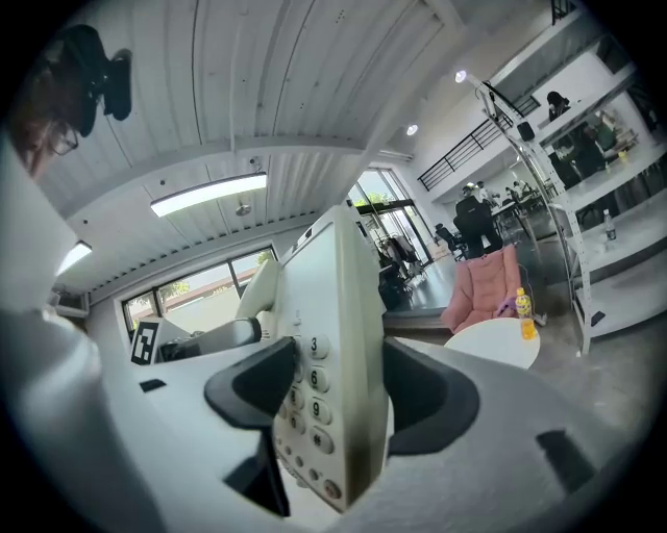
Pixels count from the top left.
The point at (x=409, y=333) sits 2.013 m from the camera.
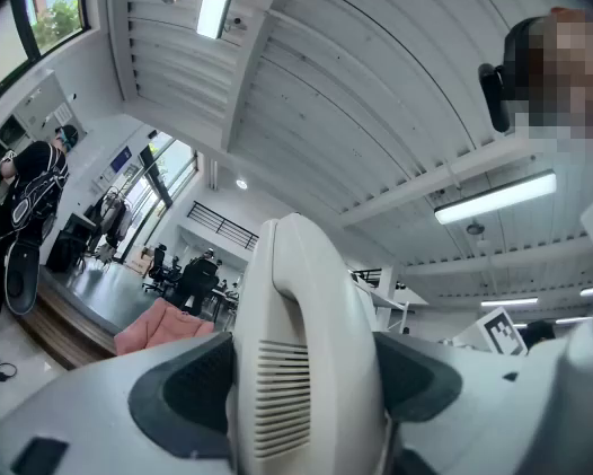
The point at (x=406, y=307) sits 2.210 m from the camera.
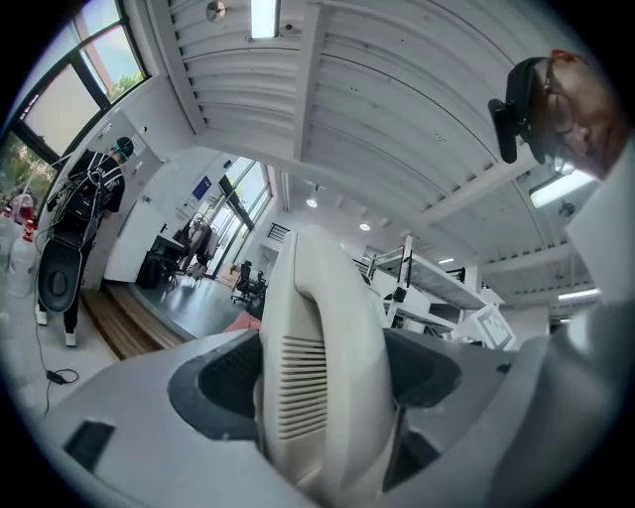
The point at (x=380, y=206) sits 1.900 m from the camera.
